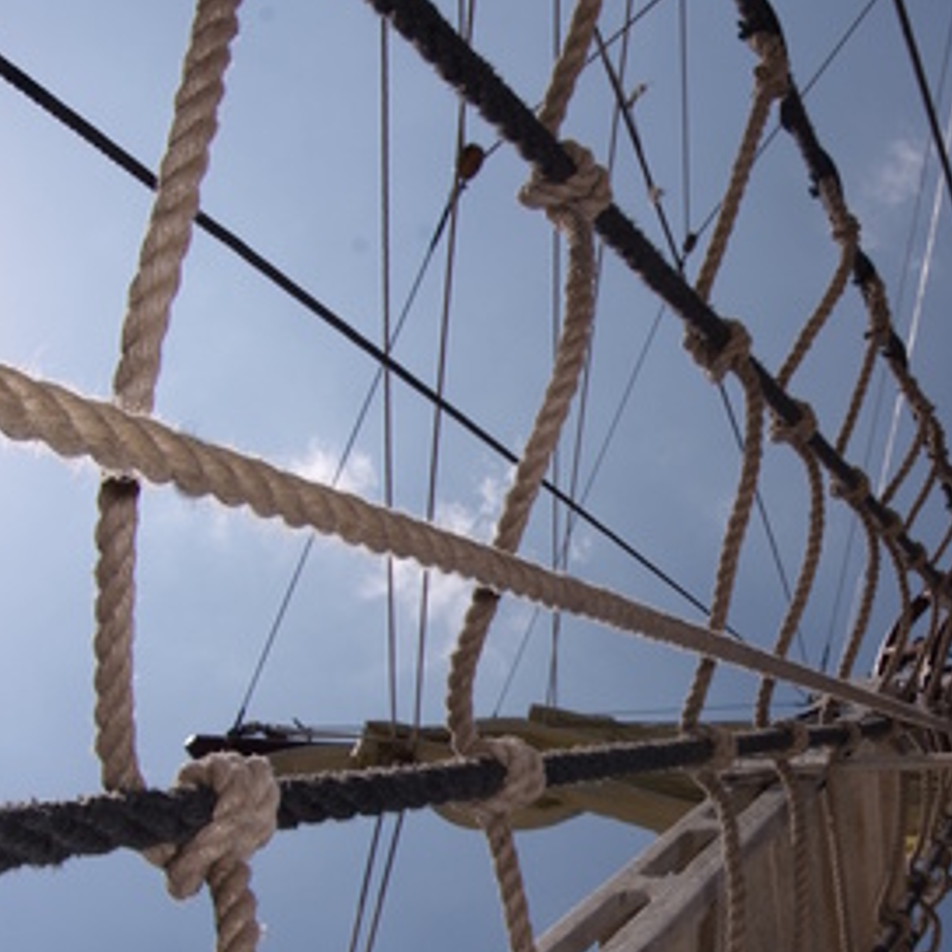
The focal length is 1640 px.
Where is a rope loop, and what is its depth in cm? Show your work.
Pixel: (229, 817)
Opposite edges: (180, 897), (257, 761)
Size in pixels = √((257 − 180)² + (897 − 761)²) = 156 px
Real size ≈ 6.5 cm
Distance from the camera = focal length × real size / size in pixels = 1640 × 6.5 / 156 = 68.3 cm
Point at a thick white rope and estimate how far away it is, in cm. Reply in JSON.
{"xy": [173, 211], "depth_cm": 67.0}
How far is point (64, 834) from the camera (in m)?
0.60
